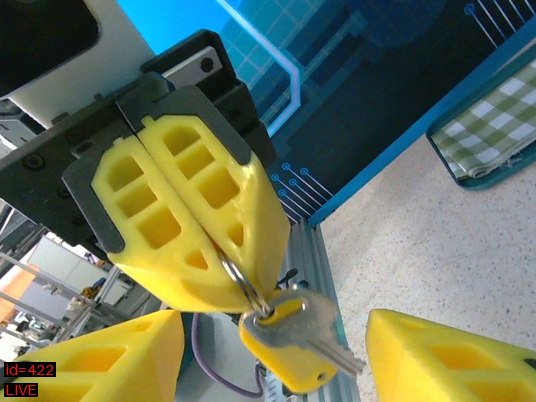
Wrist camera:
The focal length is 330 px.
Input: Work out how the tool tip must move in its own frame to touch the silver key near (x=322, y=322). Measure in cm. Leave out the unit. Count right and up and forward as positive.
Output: (+1.3, +0.5, -0.3)
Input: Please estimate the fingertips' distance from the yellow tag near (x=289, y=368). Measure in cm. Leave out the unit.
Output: 1.7
